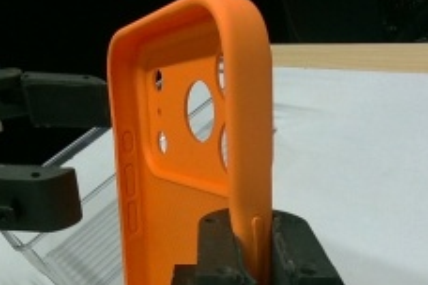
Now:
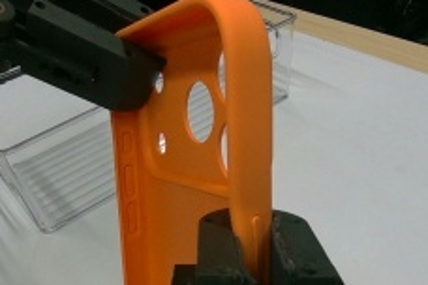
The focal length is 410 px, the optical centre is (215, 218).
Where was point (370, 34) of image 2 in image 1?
[353, 48]
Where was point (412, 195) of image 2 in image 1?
[402, 196]
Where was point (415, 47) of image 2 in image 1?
[398, 48]
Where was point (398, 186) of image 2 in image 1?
[388, 190]
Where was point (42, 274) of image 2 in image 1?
out of view
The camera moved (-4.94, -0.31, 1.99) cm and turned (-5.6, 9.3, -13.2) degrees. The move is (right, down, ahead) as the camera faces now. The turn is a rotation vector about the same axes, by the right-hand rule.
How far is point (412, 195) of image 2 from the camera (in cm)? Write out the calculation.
Same point in image 1: (402, 196)
Lens distortion: small
Without the rotation = (402, 196) rotated by (5.6, -9.3, 13.2) degrees = (332, 192)
Parallax in x = 332 - 412 = -80 px
Pixels from centre = 332 - 215 = 117 px
Depth = (focal length * move right - pixels from centre * move ahead) / parallax = (410 * (-4.94) - 117 * 1.99) / (-80) = (-2025.4 - 232.83) / (-80) = -2258.23 / (-80) = 28.2 cm
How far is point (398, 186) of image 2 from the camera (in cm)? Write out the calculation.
Same point in image 1: (388, 190)
Lens distortion: small
Without the rotation = (388, 190) rotated by (5.6, -9.3, 13.2) degrees = (322, 183)
Parallax in x = 322 - 398 = -76 px
Pixels from centre = 322 - 215 = 107 px
Depth = (focal length * move right - pixels from centre * move ahead) / parallax = (410 * (-4.94) - 107 * 1.99) / (-76) = (-2025.4 - 212.93) / (-76) = -2238.33 / (-76) = 29.5 cm
